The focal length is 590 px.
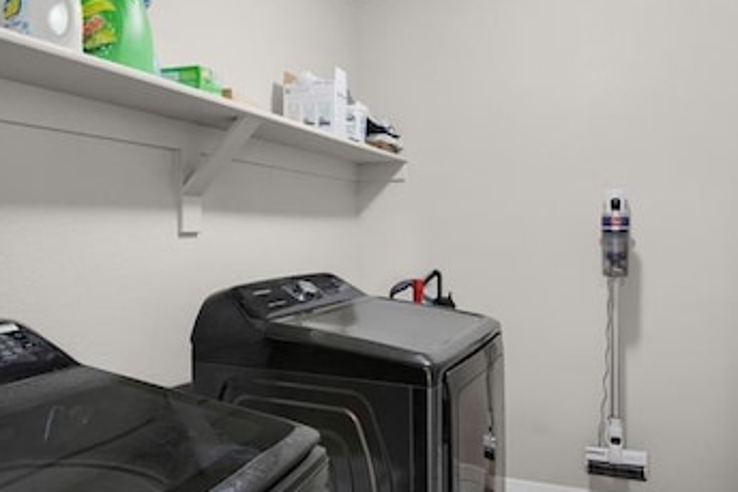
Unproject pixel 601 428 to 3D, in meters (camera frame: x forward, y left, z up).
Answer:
(2.71, -1.08, -0.84)

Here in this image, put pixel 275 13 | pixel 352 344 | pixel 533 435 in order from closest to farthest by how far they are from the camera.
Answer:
pixel 352 344, pixel 275 13, pixel 533 435

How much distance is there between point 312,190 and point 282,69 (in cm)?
53

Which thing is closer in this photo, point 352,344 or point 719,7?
point 352,344

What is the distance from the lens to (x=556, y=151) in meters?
2.76

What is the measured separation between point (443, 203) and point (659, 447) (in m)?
1.51

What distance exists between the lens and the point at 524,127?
282cm

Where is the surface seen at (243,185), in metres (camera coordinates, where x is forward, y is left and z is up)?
(2.13, 0.45, 0.22)

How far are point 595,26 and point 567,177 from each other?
709mm

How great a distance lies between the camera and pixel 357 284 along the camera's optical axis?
3.11m

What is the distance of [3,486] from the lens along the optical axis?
2.29 feet

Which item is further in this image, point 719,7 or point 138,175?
point 719,7

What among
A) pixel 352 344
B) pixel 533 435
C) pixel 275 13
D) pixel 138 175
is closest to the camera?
pixel 352 344

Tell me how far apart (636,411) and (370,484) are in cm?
176

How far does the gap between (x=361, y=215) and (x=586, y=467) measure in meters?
1.64

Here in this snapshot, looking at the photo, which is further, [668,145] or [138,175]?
[668,145]

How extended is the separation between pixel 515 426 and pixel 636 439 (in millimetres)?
541

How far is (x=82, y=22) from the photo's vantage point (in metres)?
1.33

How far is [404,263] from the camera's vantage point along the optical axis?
3.08 metres

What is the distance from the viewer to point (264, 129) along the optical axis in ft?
6.50

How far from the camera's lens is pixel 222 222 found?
202cm

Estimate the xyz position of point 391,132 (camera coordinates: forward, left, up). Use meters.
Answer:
(2.82, -0.11, 0.55)

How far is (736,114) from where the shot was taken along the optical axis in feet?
8.12
